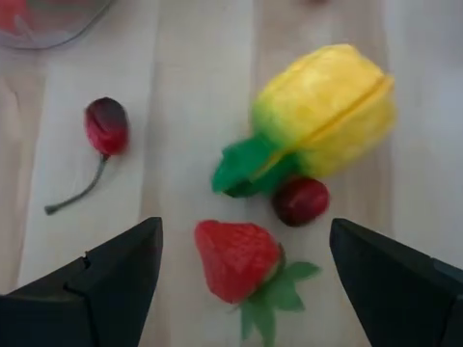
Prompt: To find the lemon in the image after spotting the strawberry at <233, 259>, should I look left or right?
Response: right

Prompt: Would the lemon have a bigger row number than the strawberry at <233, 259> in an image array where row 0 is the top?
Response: no

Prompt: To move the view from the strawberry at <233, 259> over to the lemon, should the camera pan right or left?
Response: right

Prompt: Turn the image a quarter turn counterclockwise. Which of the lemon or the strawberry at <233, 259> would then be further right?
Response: the strawberry

